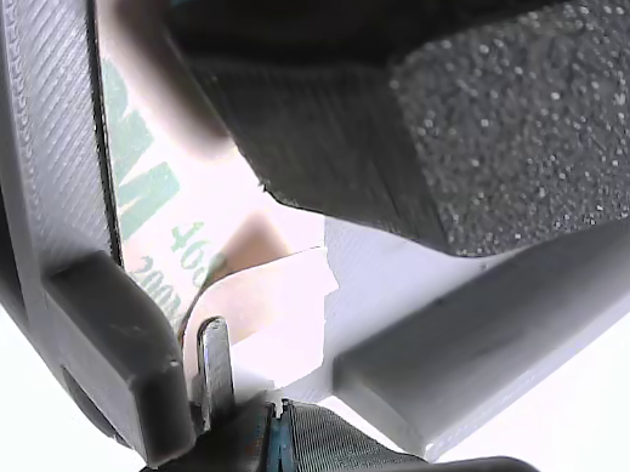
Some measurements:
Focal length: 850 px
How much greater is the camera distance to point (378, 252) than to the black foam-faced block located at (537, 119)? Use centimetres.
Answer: 6.1 centimetres
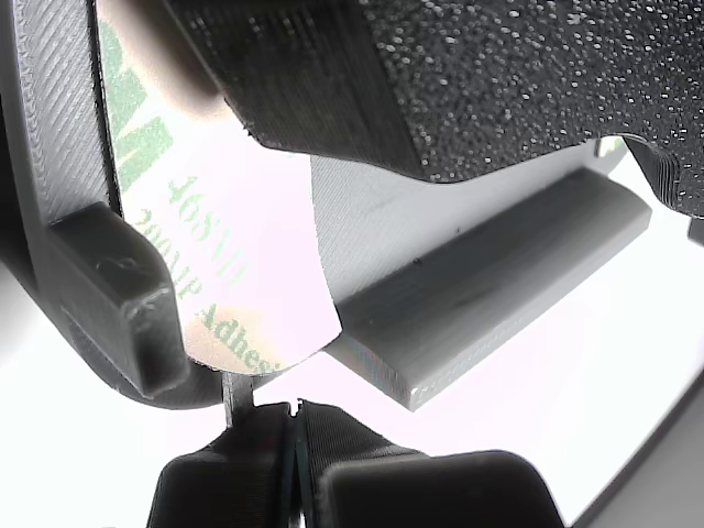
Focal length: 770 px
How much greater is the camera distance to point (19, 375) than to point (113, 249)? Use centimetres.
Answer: 7.0 centimetres
